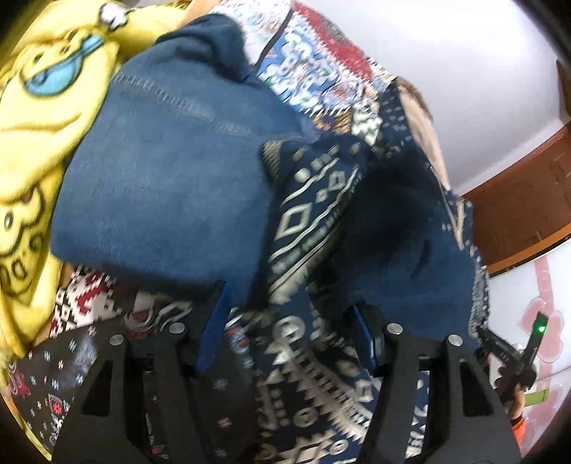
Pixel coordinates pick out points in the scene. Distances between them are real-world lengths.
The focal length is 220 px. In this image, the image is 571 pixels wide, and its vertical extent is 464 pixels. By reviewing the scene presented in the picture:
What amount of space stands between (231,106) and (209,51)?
71mm

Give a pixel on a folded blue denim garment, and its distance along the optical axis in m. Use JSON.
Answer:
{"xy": [161, 178], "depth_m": 0.123}

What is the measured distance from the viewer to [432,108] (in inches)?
39.96

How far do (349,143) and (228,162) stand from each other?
0.382ft

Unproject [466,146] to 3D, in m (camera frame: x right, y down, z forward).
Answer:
(1.435, -0.674, 1.207)

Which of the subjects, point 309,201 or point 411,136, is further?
point 411,136

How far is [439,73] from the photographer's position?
779 millimetres

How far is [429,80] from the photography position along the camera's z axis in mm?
846

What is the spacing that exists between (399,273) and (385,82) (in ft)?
1.56

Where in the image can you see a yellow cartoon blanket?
[46, 118]

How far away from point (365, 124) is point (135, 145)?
283mm

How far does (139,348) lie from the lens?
0.06 meters

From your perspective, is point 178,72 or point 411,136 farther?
point 411,136

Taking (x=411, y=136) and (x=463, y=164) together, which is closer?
(x=411, y=136)

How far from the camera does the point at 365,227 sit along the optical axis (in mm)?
140

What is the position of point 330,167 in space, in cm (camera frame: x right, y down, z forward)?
(3.3, -4.8, 15.9)

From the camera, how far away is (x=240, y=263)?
0.454 feet

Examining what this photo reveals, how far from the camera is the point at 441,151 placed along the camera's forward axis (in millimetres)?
1328

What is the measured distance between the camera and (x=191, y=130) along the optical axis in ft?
0.48
